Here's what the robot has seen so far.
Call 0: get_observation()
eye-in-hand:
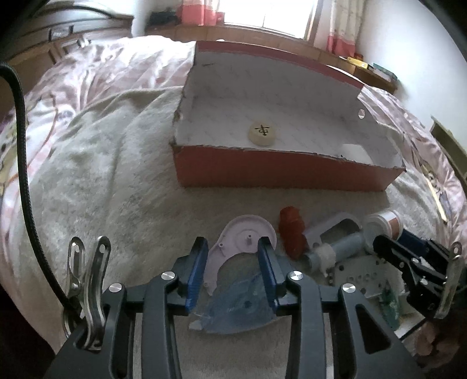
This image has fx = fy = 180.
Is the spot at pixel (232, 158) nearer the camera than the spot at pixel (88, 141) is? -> Yes
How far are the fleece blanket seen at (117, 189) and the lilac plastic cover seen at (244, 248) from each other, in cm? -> 12.1 centimeters
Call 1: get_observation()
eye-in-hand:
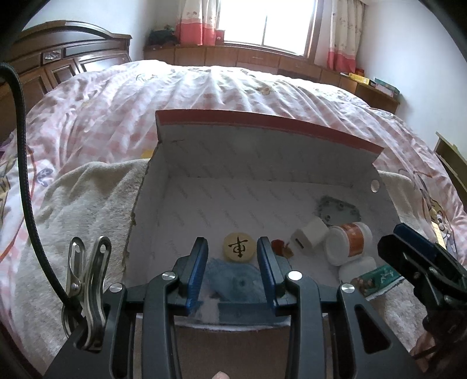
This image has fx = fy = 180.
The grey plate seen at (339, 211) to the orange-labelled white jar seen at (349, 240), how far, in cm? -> 7.2 centimeters
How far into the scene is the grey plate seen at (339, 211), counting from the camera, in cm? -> 20.0 centimeters
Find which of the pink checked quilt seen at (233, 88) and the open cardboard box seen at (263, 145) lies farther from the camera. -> The pink checked quilt
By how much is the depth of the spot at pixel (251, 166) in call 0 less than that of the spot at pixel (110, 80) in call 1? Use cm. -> 29.9 centimeters
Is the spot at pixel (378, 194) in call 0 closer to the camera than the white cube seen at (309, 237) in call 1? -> No
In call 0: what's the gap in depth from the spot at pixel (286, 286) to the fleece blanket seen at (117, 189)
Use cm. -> 6.2 centimeters
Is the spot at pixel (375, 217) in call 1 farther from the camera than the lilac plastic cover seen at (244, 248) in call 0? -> Yes
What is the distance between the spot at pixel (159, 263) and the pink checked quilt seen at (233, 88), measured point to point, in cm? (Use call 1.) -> 39.8 centimeters
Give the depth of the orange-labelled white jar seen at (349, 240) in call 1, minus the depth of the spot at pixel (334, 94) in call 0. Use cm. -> -9.2 centimeters
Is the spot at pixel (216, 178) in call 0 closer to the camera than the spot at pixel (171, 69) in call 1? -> Yes
